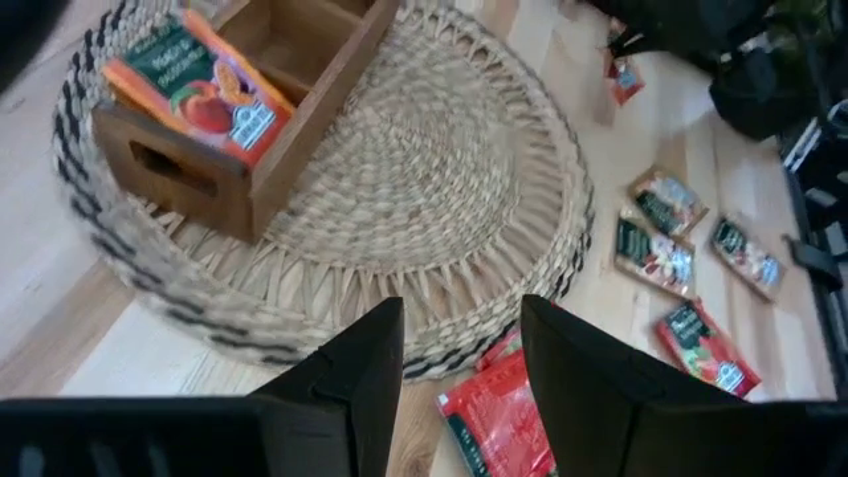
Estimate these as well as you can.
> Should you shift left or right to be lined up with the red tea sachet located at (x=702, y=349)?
right
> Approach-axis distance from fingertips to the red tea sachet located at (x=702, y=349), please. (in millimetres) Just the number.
177
